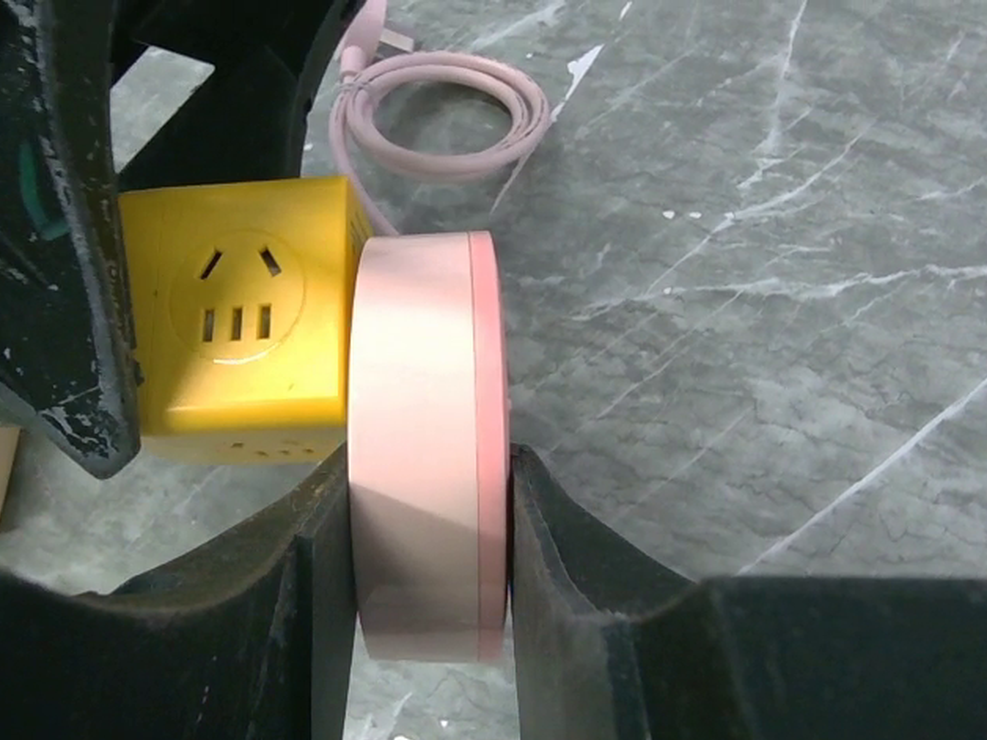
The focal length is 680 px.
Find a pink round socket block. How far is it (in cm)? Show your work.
Pixel: (425, 333)
Opposite edges: (428, 236), (428, 660)
Span in the image = 660 - 236 = 424 px
Physical span: about 9.1 cm
Distance = focal length * physical span / span in the image = 680 * 9.1 / 424 = 14.6 cm
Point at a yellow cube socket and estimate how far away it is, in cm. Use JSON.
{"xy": [244, 250], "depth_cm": 14.7}
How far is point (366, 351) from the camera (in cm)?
13.3
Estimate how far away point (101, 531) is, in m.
0.280
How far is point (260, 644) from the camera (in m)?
0.070
